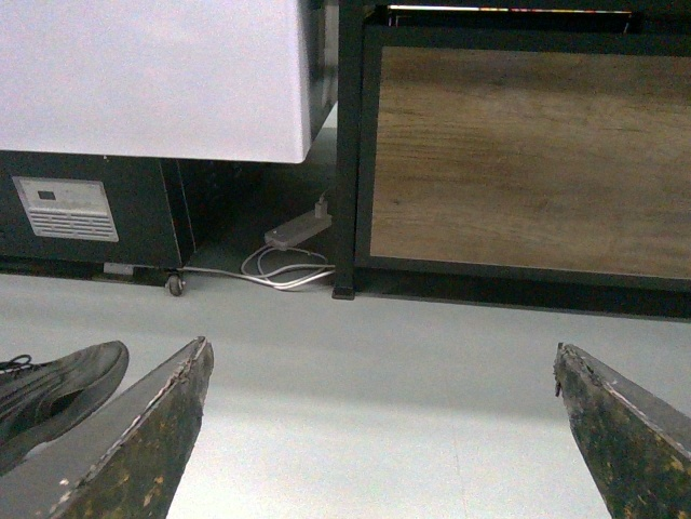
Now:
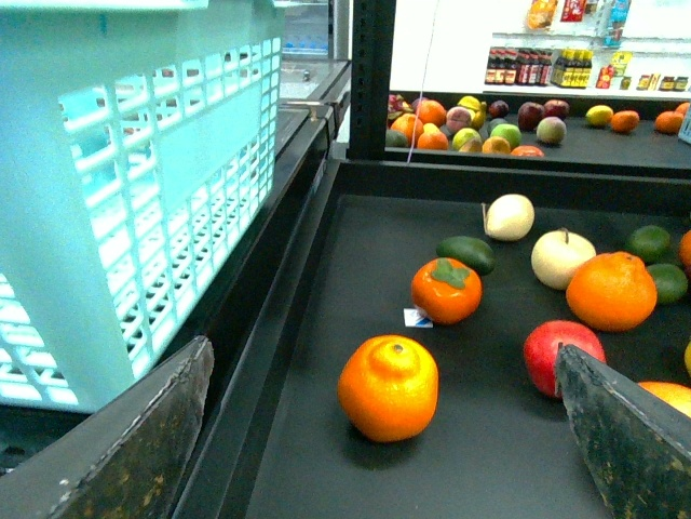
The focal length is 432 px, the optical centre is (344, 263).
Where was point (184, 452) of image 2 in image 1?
on the gripper
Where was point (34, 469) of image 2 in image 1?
on the gripper
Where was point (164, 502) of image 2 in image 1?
on the gripper
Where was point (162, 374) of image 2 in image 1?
on the gripper
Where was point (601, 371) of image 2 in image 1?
on the gripper
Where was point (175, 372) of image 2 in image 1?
on the gripper
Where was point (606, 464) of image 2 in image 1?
on the gripper
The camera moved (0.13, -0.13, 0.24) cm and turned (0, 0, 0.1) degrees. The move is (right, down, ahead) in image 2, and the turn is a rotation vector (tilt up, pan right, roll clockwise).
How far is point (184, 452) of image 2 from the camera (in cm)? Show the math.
In image 1: it moves with the camera, so can't triangulate
Estimated depth ≈ 8.7 cm
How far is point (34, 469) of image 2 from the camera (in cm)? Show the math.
In image 1: it moves with the camera, so can't triangulate
Estimated depth ≈ 6.0 cm
